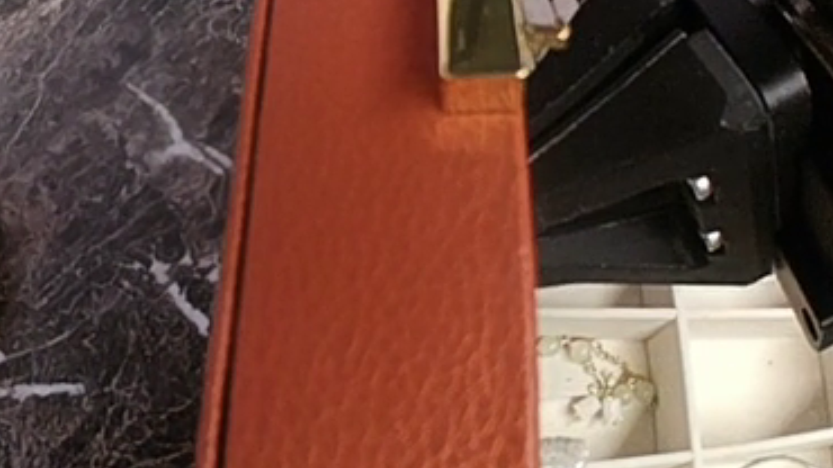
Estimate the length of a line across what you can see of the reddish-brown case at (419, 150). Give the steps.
Real span ~ 2.7 cm
Edges: (239, 150), (523, 150)
Span in the image = 523 - 239 = 284 px
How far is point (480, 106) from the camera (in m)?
0.074
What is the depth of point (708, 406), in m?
0.262
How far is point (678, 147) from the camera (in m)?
0.123
